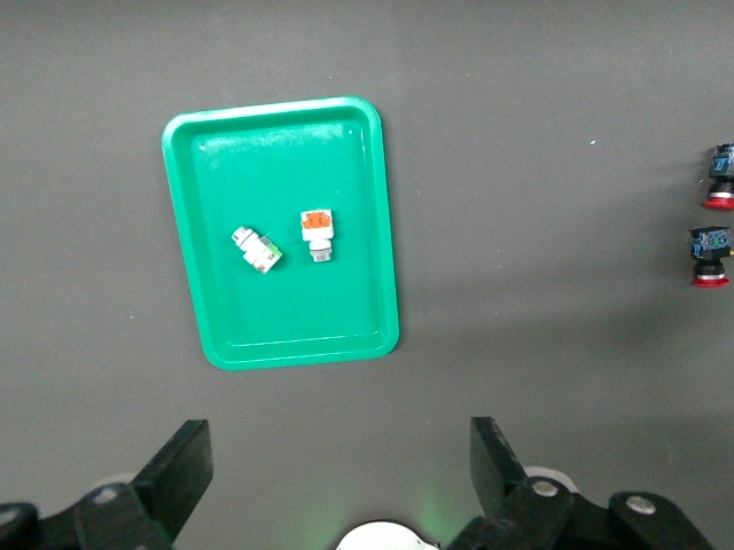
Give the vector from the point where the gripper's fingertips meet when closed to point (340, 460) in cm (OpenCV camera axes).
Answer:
(-3.5, 20.9, 50.3)

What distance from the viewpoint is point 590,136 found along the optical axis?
0.553 metres

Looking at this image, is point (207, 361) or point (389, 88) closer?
point (389, 88)

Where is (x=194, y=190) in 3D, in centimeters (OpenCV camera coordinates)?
(-22.4, -11.3, 56.3)

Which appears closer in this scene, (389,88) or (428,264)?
(389,88)

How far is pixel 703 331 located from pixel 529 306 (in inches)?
9.93

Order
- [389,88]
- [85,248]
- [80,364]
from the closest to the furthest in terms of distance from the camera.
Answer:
[389,88] → [85,248] → [80,364]

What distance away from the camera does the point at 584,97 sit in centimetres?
54.2

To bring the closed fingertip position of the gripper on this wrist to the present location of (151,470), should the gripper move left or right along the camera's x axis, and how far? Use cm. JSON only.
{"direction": "left", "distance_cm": 4.8}

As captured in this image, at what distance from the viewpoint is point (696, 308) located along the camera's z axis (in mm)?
609

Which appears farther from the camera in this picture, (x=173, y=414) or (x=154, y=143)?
(x=173, y=414)

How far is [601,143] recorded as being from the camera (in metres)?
0.555

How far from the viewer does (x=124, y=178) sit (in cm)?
56.5

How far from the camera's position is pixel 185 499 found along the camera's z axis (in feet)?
0.424

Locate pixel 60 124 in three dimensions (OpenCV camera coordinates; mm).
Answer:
(-386, -194, 548)

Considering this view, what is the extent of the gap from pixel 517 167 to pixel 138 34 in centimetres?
48.8

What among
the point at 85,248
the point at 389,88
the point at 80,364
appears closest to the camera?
the point at 389,88

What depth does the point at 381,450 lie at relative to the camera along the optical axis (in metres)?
0.663

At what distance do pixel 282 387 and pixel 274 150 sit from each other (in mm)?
328

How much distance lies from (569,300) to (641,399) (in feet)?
0.638

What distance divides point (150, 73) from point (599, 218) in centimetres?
59.2

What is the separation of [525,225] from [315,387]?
36.6cm

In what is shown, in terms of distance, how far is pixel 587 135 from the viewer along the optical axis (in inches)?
21.76

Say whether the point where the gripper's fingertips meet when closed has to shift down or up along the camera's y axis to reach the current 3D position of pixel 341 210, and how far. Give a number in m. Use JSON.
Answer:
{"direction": "up", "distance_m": 0.152}

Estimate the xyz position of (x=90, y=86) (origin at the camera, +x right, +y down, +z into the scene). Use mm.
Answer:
(-342, -236, 538)

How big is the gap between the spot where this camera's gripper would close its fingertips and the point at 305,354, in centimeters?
44.2

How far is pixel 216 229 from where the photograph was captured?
1.907 feet
